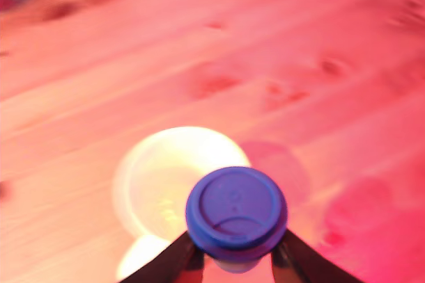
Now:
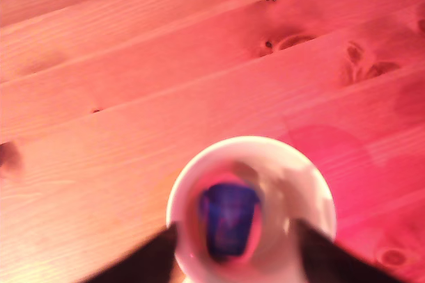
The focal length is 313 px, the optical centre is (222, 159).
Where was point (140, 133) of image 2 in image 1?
[106, 163]
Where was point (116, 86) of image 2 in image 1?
[87, 130]
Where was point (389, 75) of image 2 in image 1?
[302, 101]
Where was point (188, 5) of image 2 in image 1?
[144, 70]
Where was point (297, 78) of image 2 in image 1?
[231, 110]
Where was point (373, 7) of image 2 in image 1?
[283, 58]
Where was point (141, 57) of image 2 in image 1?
[107, 108]
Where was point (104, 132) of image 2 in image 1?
[75, 165]
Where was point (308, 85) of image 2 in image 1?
[241, 114]
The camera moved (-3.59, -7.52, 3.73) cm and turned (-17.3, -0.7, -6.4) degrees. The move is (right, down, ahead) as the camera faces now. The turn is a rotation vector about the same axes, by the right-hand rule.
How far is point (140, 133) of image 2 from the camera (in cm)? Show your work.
Match in image 1: (106, 163)
Lens distortion: small
Corrected for the turn = (106, 163) rotated by (17.3, 0.7, 6.4) degrees = (110, 53)
Shift in y = 53 − 133 = -80 px
Pixels from centre = 53 − 159 = -106 px
Depth = (focal length × move down − pixels from centre × move ahead) ÷ shift = (313 × (-7.52) − (-106) × 3.73) ÷ (-80) = (-2353.76 − (-395.38)) ÷ (-80) = -1958.38 ÷ (-80) = 24.5 cm
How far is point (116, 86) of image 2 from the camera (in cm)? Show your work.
Match in image 1: (87, 130)
Lens distortion: small
Corrected for the turn = (87, 130) rotated by (17.3, 0.7, 6.4) degrees = (90, 13)
Shift in y = 13 − 86 = -73 px
Pixels from centre = 13 − 159 = -146 px
Depth = (focal length × move down − pixels from centre × move ahead) ÷ shift = (313 × (-7.52) − (-146) × 3.73) ÷ (-73) = (-2353.76 − (-544.58)) ÷ (-73) = -1809.18 ÷ (-73) = 24.8 cm
